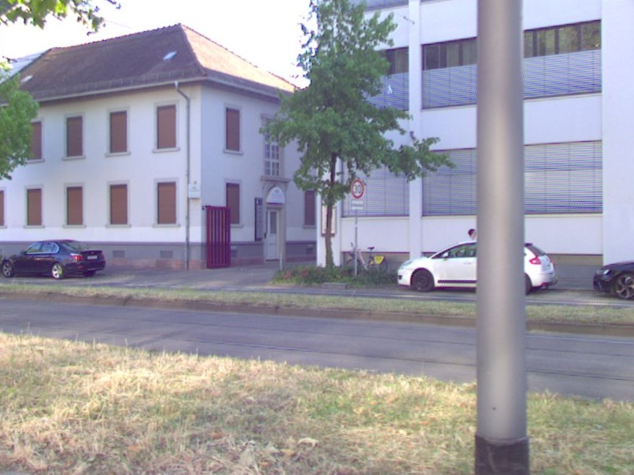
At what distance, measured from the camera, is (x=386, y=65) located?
24513 mm

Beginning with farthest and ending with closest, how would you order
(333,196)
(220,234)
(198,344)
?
1. (220,234)
2. (333,196)
3. (198,344)

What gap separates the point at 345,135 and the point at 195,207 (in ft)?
40.2

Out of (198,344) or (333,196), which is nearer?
(198,344)

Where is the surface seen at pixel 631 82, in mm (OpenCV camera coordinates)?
(9498, -4630, 25424)

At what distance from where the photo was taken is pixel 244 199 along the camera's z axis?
36243 mm

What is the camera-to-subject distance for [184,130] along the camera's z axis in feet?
110

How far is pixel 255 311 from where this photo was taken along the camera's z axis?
623 inches

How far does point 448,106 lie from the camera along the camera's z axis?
28.4m

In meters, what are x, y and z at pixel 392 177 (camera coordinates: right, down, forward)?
(2.67, -2.12, 29.28)

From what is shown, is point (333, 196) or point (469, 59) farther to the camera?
point (469, 59)

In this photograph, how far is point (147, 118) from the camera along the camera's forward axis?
114 ft

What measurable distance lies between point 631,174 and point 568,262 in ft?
10.8

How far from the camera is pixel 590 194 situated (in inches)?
1030

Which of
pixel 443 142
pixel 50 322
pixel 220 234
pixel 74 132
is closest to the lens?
pixel 50 322

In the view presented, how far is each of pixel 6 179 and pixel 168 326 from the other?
22.4 meters

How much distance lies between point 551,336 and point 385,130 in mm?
15073

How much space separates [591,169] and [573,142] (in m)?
1.00

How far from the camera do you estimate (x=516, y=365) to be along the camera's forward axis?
9792 mm

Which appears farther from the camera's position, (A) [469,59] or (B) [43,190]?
(B) [43,190]

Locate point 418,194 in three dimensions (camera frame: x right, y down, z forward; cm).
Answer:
(352, -148, 2867)

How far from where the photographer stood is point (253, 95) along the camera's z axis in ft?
116

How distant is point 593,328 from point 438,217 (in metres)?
15.9
